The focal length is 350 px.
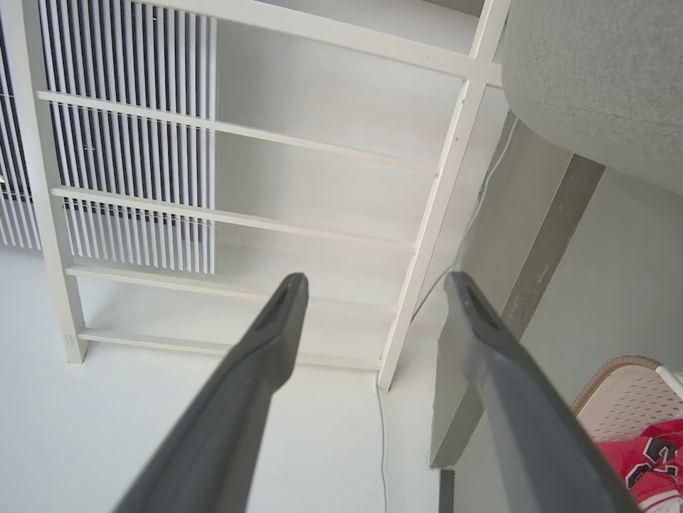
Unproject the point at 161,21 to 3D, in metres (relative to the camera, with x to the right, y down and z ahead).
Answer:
(-0.339, -0.442, 0.663)

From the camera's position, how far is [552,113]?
11.40 inches

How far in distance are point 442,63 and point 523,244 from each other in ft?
1.29

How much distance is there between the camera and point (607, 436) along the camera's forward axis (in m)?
0.42

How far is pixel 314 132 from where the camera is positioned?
94.3 cm

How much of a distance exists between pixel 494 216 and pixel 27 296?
1298 mm

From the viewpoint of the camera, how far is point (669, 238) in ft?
1.48

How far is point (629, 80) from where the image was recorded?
0.619 ft

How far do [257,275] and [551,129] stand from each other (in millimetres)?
904

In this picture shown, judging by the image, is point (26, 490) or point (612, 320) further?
point (26, 490)

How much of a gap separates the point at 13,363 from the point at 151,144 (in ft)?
2.40

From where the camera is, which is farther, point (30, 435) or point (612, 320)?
point (30, 435)

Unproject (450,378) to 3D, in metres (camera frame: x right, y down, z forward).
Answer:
(0.304, 0.338, 0.945)

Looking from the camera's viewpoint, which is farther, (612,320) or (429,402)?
(429,402)

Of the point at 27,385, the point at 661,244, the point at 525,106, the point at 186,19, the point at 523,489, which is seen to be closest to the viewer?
the point at 523,489

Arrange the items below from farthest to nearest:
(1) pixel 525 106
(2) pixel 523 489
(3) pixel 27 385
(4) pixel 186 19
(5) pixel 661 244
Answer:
(3) pixel 27 385
(4) pixel 186 19
(5) pixel 661 244
(1) pixel 525 106
(2) pixel 523 489

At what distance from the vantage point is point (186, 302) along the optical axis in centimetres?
103.8

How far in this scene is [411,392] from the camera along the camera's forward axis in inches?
40.85

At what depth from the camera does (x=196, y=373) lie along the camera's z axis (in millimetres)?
999

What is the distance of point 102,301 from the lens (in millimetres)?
1010

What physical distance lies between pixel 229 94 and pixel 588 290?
0.93m

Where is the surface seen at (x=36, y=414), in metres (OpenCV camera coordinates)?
(-0.793, 0.410, 0.927)

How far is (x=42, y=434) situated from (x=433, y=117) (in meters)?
1.32
